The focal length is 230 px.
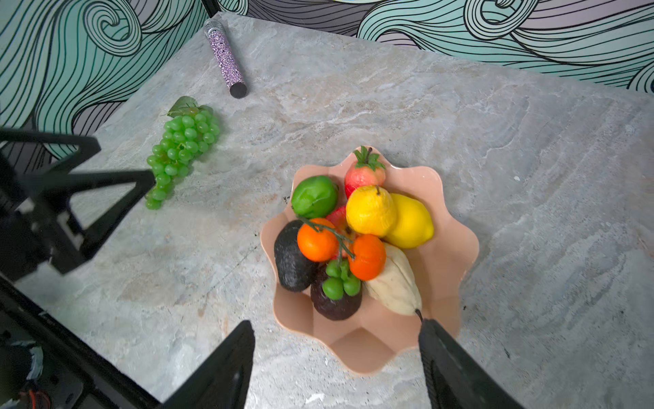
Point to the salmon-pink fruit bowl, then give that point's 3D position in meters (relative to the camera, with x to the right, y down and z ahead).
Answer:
[442,255], at (0.132, 0.063, 0.288)

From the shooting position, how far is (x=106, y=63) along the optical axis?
51.4cm

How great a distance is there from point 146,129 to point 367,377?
0.584 m

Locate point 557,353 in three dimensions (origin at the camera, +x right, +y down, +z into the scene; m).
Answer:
(0.256, 0.166, 0.266)

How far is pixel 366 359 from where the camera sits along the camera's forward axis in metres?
0.229

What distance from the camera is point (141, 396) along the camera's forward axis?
284mm

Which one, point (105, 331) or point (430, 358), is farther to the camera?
point (105, 331)

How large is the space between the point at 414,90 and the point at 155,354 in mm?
580

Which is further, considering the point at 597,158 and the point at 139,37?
the point at 139,37

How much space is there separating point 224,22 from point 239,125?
0.371m

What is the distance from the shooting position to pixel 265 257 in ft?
1.127

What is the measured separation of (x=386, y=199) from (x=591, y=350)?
29.3cm

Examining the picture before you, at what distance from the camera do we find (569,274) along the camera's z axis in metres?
0.299

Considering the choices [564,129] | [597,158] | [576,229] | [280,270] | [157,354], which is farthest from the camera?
[564,129]

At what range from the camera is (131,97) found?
0.573m

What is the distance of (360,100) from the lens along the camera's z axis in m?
0.461

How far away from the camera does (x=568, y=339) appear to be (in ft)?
0.889

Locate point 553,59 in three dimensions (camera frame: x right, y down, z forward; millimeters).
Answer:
(424, -261, 450)
